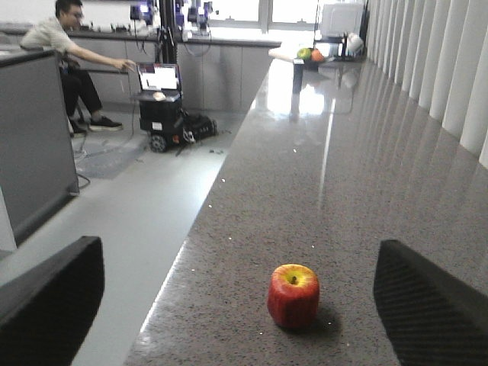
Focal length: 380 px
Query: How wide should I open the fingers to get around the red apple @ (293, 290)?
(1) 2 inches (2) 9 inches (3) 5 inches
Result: (1)
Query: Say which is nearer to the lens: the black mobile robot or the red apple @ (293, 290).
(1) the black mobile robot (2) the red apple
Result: (2)
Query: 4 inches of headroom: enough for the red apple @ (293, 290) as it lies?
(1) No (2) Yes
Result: (2)
